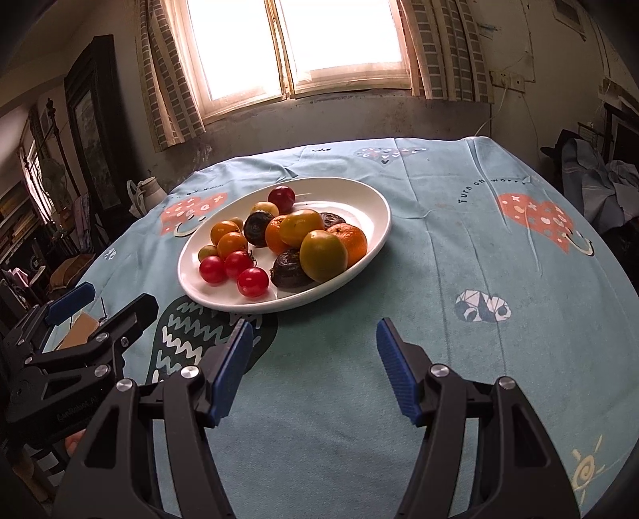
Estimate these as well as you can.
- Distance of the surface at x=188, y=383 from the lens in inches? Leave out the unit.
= 2.6
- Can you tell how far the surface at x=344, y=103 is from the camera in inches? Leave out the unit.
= 35.6
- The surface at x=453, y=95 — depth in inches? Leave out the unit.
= 24.8
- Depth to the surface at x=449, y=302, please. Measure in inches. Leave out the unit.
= 7.0
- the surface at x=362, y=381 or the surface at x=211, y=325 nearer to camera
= surface at x=362, y=381
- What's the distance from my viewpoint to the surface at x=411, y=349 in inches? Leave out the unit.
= 3.5
